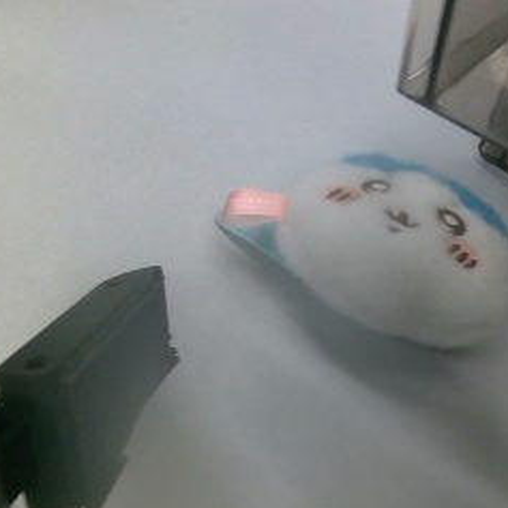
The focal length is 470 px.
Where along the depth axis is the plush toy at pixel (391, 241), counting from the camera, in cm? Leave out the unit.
11.0
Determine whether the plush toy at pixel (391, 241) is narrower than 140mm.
Yep.
